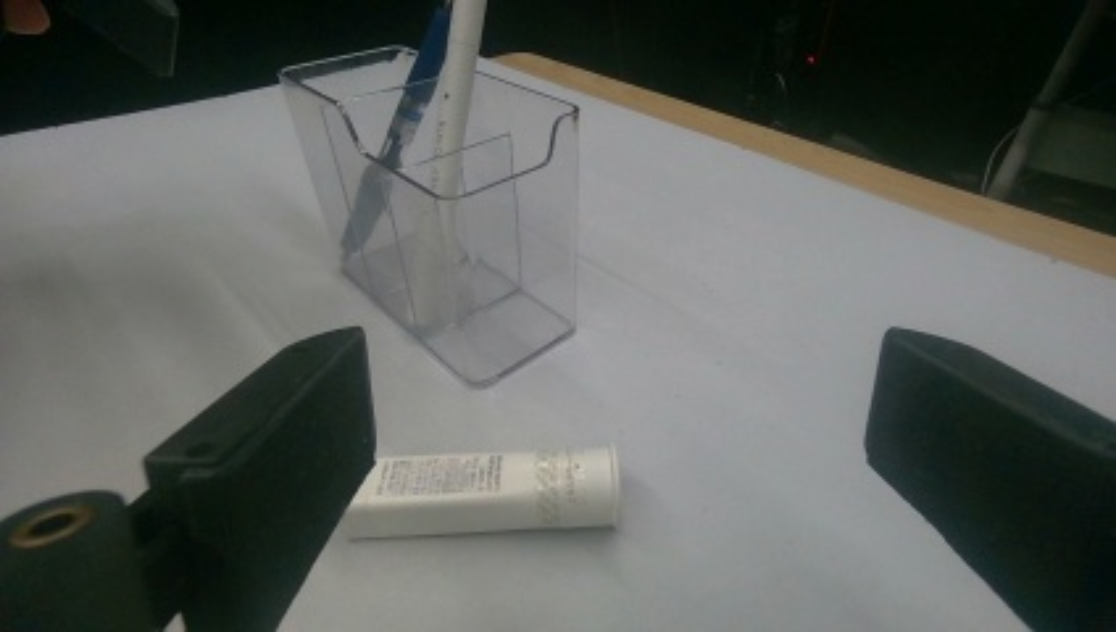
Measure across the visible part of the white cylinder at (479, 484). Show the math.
Actual size ~ 2.3 cm
Opposite edges: (478, 453), (481, 529)
Apparent size = sqrt((481 - 478)**2 + (529 - 453)**2) = 76 px
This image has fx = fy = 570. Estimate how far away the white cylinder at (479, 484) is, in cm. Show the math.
Distance = focal length * actual size / apparent size = 570 * 2.3 / 76 = 17.2 cm
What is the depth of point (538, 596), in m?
0.169
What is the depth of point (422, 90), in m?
0.250
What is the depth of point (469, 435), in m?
0.217
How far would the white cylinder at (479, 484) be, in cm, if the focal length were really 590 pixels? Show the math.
Distance = focal length * actual size / apparent size = 590 * 2.3 / 76 = 17.9 cm
